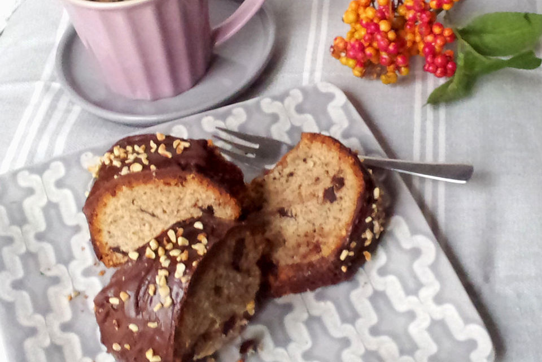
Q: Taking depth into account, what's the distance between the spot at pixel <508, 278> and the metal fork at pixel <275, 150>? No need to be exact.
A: 14 cm.
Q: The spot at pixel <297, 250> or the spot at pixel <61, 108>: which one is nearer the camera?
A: The spot at pixel <297, 250>.
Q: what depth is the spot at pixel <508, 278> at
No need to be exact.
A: 40 cm.
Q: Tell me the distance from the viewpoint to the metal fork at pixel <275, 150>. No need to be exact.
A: 44 cm.
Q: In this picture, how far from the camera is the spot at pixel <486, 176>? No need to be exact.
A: 43 cm.
